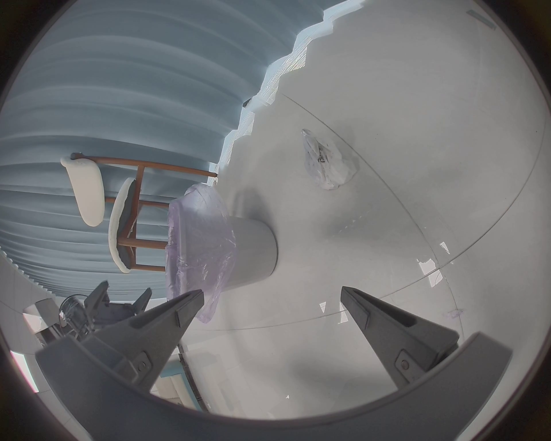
From the camera, how far is the point at (182, 170), in centimeters? Digits only.
63.4

From the camera, how far is the point at (399, 157), in centimeters? Digits only.
19.3

From the camera, how far is the point at (331, 214), in centimeters? Digits only.
28.7

From the camera, how far is the point at (373, 277), in centimeters? Digits only.
21.7

